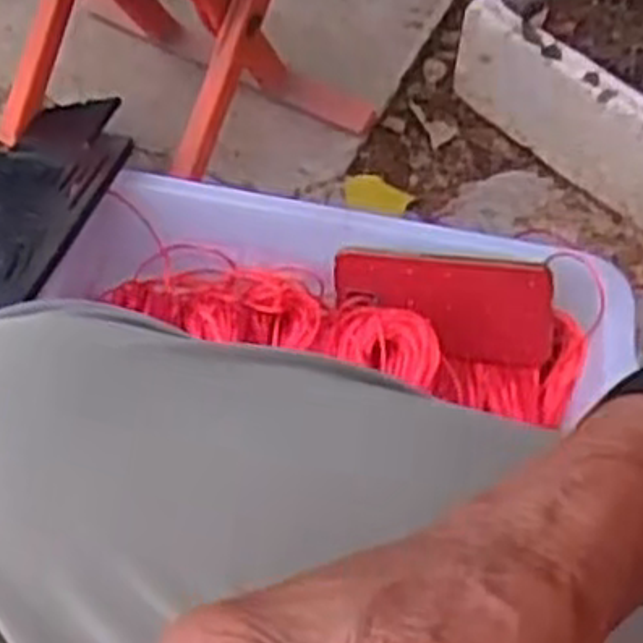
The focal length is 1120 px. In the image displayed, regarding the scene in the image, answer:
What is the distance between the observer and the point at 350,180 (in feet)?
3.34

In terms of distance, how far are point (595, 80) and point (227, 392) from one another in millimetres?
713

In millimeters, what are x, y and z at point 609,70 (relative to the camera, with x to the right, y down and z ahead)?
(248, -218, 995)

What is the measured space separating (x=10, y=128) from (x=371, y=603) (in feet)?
2.76

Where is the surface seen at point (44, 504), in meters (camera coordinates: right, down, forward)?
(-0.080, 0.053, 0.316)

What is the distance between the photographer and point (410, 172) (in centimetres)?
105.3

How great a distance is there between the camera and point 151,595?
32.4 cm

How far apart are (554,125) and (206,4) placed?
1.162 ft

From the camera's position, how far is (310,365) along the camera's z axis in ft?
1.22

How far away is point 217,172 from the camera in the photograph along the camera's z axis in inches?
41.04

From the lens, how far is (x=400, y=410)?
37.7 centimetres

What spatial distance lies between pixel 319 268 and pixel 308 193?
6.97 inches

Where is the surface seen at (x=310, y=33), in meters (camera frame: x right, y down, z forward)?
(-0.013, -0.297, 1.152)

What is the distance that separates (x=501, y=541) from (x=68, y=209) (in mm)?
666

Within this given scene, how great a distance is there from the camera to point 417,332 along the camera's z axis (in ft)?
2.65

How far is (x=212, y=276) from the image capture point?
2.929 feet

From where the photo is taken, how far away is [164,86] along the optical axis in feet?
3.67

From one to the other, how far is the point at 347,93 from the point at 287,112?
60 mm
